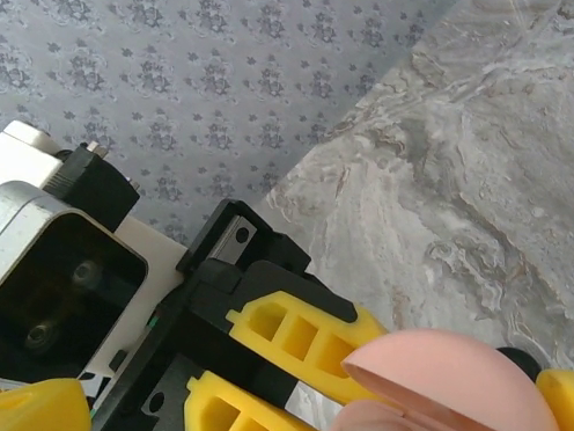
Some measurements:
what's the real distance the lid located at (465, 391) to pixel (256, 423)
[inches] 2.5 inches.
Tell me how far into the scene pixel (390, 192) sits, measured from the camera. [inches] 21.5 inches.
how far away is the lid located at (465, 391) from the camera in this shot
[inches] 3.2 inches.
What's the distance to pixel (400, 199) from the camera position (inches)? 20.8 inches.
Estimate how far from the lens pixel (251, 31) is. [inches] 26.0 inches.
